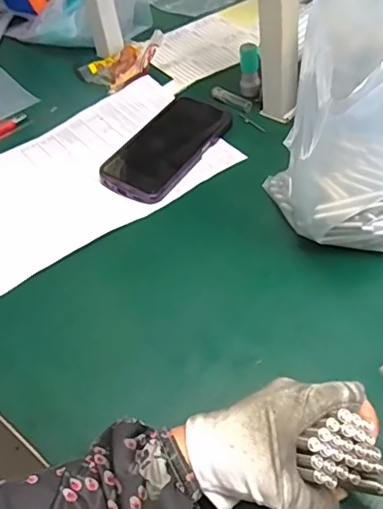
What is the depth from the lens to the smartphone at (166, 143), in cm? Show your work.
Edge pixels: (120, 195), (211, 104)
Physical span across the view ≈ 14.6 cm
Apparent span = √((211 − 120)² + (195 − 104)²) = 129 px
Focal length ≈ 520 px
Distance from the camera = focal length × physical span ÷ apparent span = 520 × 14.6 ÷ 129 = 58.9 cm
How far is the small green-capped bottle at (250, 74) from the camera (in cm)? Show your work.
Edge pixels: (249, 42), (250, 99)
Physical span across the view ≈ 6.9 cm
Apparent span = √((250 − 249)² + (99 − 42)²) = 57 px
Distance from the camera = focal length × physical span ÷ apparent span = 520 × 6.9 ÷ 57 = 62.9 cm
